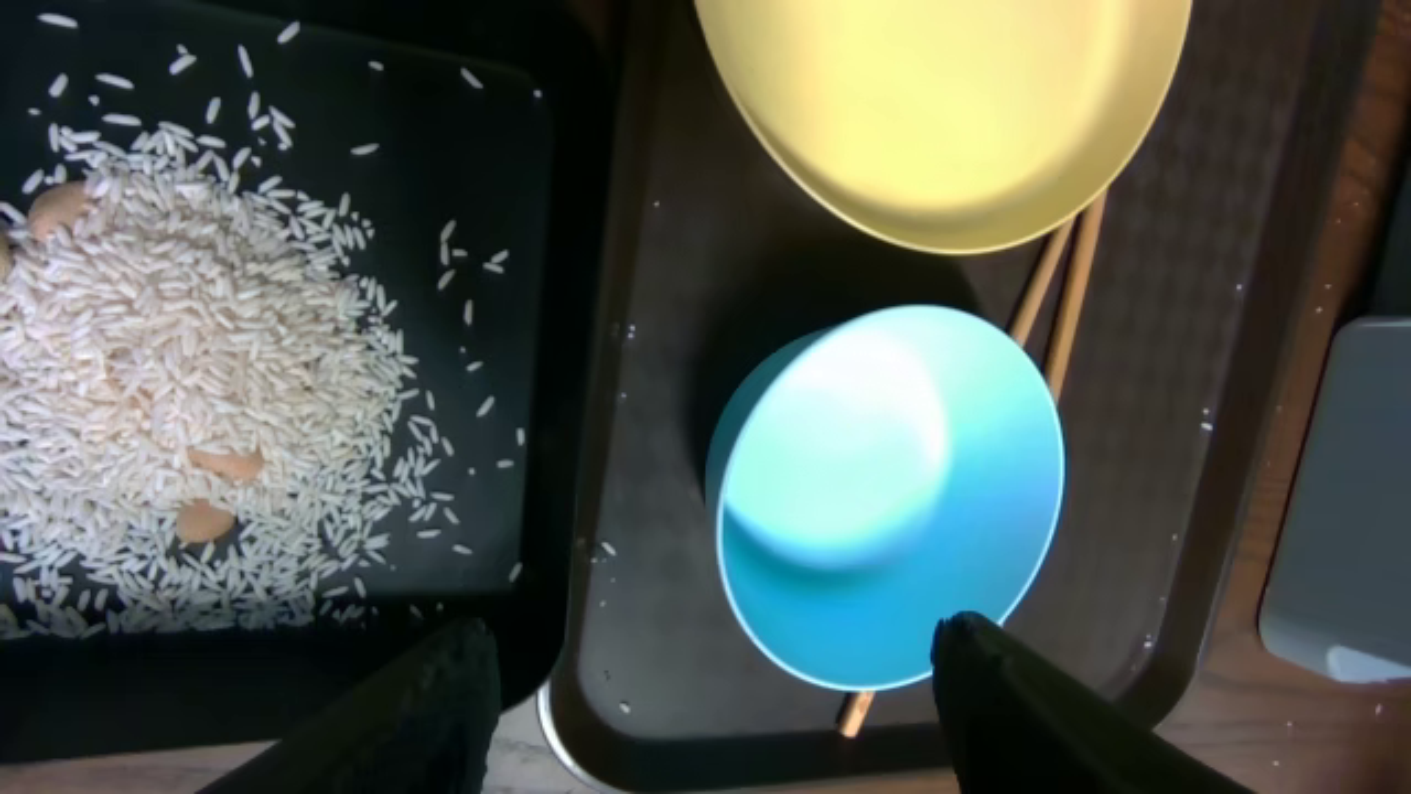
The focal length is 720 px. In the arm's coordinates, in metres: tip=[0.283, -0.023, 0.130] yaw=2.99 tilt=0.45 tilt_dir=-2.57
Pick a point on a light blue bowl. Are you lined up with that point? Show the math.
Light blue bowl: pixel (885, 466)
Spot straight below the gripper: (568, 452)
Gap right in the picture ≈ 0.117 m
Gap up in the picture ≈ -0.019 m
Picture right, in the arm's axes = (cos(yaw), sin(yaw)) = (cos(2.99), sin(2.99)) = (-0.989, 0.151)
Picture up, in the arm's axes = (-sin(yaw), cos(yaw)) = (-0.151, -0.989)
Move = gap right × picture right + gap up × picture up = 0.117 × (-0.989, 0.151) + (-0.019) × (-0.151, -0.989) = (-0.113, 0.036) m
Target = tip + move = (0.283, -0.023) + (-0.113, 0.036) = (0.170, 0.013) m
Distance to move = √((-0.113)² + 0.036²) = 0.119 m
Lined up (within 0.02 m)? 0.119 ≥ 0.02, so no
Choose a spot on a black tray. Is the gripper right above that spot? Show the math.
Black tray: pixel (492, 157)
Spot straight below the gripper: (568, 452)
Gap right in the picture ≈ -0.017 m
Gap up in the picture ≈ 0.082 m
Picture right, in the arm's axes = (cos(yaw), sin(yaw)) = (cos(2.99), sin(2.99)) = (-0.989, 0.151)
Picture up, in the arm's axes = (-sin(yaw), cos(yaw)) = (-0.151, -0.989)
Move = gap right × picture right + gap up × picture up = -0.017 × (-0.989, 0.151) + 0.082 × (-0.151, -0.989) = (0.004, -0.084) m
Target = tip + move = (0.283, -0.023) + (0.004, -0.084) = (0.287, -0.107) m
Distance to move = √(0.004² + (-0.084)²) = 0.084 m
Lined up (within 0.02 m)? 0.084 ≥ 0.02, so no
